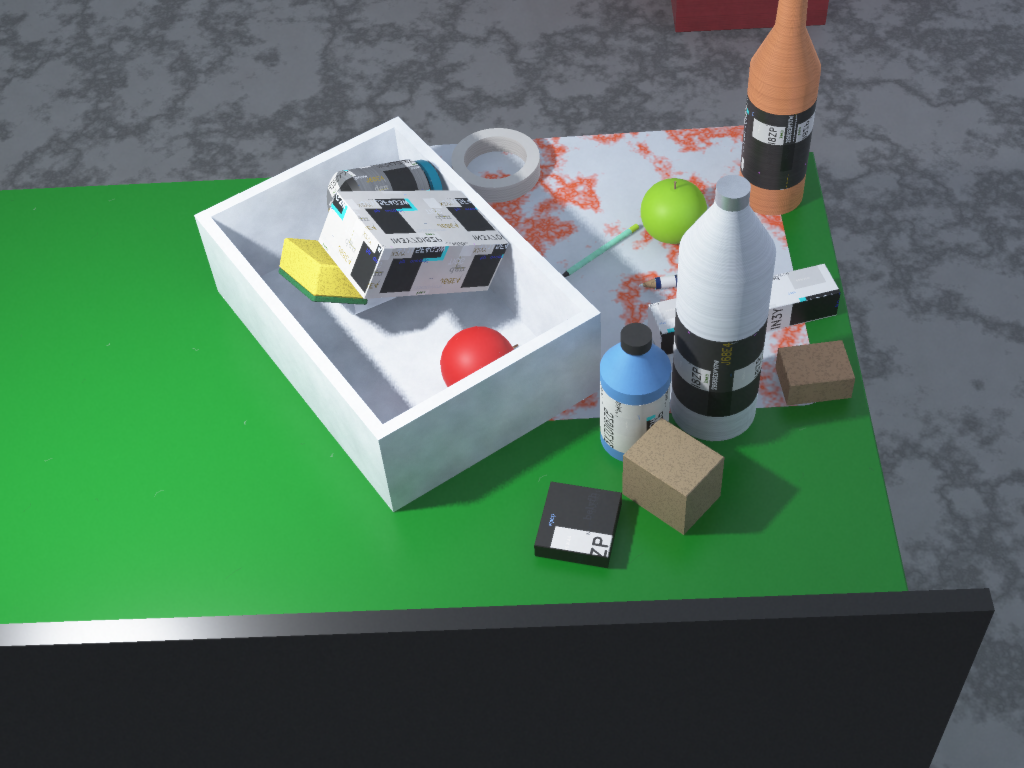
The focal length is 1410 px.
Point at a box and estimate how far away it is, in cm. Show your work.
Position in the image: (578, 524)
Endpoints: (541, 518), (615, 530)
Apparent size = sqrt((615 - 541)**2 + (530 - 518)**2) = 75 px
Real size ~ 7.3 cm
Distance from the camera = focal length * real size / apparent size = 1410 * 7.3 / 75 = 137.2 cm
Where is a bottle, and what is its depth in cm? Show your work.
Position in the image: (632, 389)
Endpoints: (600, 392), (669, 392)
Apparent size = 669 - 600 = 69 px
Real size ~ 6.6 cm
Distance from the camera = focal length * real size / apparent size = 1410 * 6.6 / 69 = 134.9 cm
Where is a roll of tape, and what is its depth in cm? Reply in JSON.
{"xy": [504, 144], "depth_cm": 172.8}
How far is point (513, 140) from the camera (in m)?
1.716
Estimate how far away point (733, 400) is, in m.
1.393
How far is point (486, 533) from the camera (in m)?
1.386
